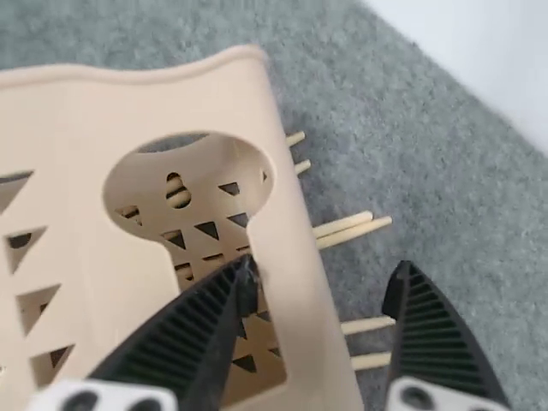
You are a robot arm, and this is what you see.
Q1. So which is further, the spot at pixel column 274, row 17 or the spot at pixel column 79, row 142?
A1. Probably the spot at pixel column 274, row 17.

Q2. what is distance of the spot at pixel column 479, row 82 to the camera
Use mm.
A2. Maybe 233 mm.

Q3. Could you estimate how far the spot at pixel column 175, row 65 is from the camera? Use mm.
A3. The spot at pixel column 175, row 65 sits about 197 mm away.

Q4. Distance, the spot at pixel column 79, row 142 to the spot at pixel column 479, row 82? Use mm.
A4. Around 219 mm.

